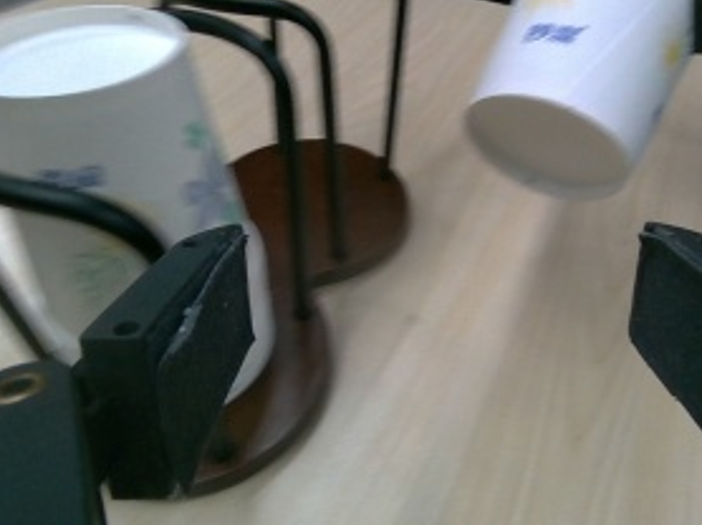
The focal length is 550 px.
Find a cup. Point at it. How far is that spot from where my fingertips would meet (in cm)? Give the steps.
Where the fingertips would meet: pixel (439, 253), depth ≈ 11.2 cm
Cup: pixel (592, 51), depth ≈ 14.8 cm
Forward = object depth − fingertip depth = 14.8 − 11.2 = 3.6 cm
Right of the fingertips ≈ 4.5 cm
Down from the fingertips ≈ -5.3 cm
Total distance = √(forward² + right² + down²) = √(3.6² + 4.5² + (-5.3)²) = 7.8 cm
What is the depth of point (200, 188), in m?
0.15
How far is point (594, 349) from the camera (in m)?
0.24
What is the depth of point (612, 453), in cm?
20.3
